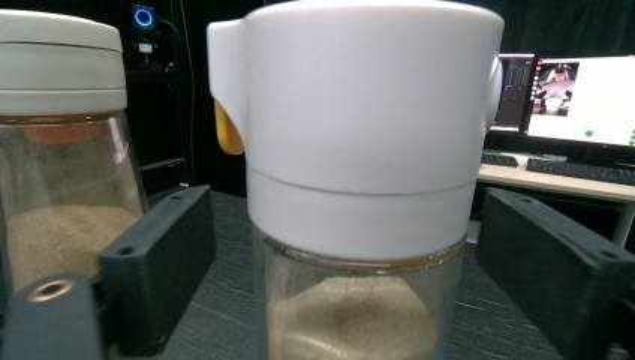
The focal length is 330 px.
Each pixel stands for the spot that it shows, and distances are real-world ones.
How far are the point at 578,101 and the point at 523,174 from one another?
428 millimetres

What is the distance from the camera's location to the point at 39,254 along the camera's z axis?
12.7cm

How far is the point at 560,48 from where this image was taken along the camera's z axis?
1369mm

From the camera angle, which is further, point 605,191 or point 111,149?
point 605,191

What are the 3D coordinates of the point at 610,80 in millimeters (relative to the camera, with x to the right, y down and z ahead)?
(1085, -368, 1197)

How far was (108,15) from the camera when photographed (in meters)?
1.050

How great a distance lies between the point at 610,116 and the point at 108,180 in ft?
5.281

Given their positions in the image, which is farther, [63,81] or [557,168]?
[557,168]

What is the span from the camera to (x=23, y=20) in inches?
4.15

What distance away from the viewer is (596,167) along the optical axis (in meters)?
1.159

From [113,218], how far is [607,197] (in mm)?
1279

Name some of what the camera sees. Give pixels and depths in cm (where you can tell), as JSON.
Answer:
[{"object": "flat white lid", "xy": [62, 66], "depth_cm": 11.4}, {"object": "white spout lid", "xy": [360, 186]}]

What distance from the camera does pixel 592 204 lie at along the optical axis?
3.624 ft

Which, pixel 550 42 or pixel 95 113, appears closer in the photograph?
pixel 95 113

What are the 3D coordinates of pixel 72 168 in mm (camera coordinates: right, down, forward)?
(-95, -4, 125)

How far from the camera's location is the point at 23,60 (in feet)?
0.354

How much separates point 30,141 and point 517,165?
1.391 meters

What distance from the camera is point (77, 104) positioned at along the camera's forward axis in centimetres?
11.9
